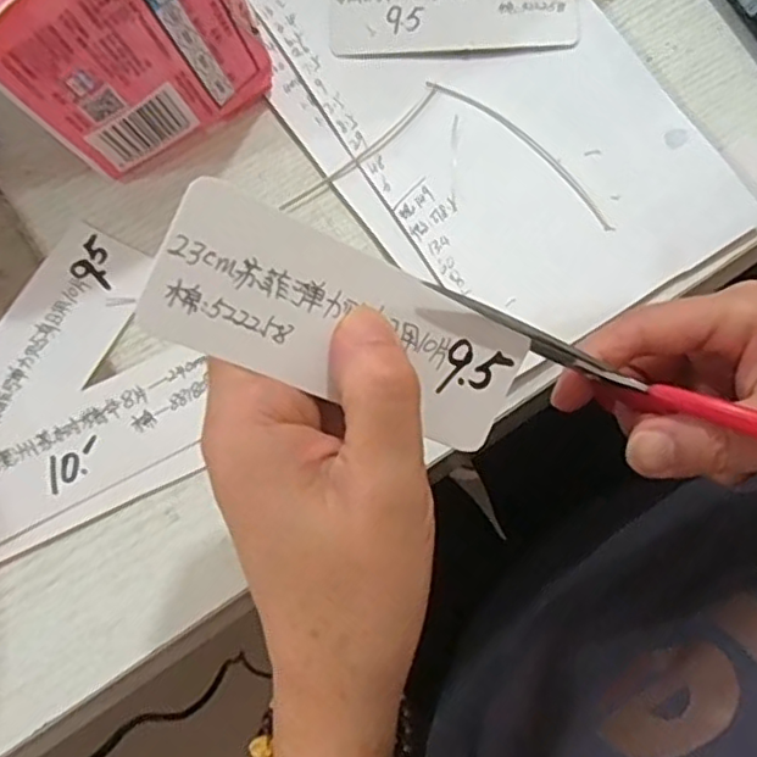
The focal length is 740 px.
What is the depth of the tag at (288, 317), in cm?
20.7
